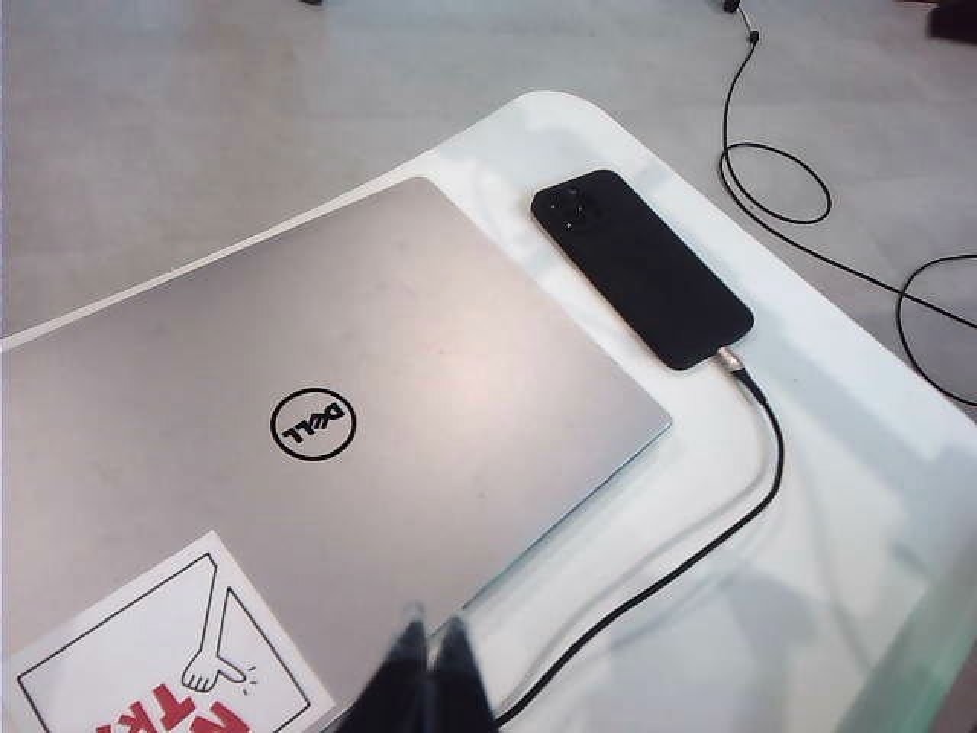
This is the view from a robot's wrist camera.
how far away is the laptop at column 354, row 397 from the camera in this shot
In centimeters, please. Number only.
35.2
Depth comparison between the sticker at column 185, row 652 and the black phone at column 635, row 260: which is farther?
black phone
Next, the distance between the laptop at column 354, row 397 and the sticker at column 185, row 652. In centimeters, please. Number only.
13.4
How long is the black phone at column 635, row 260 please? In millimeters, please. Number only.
161
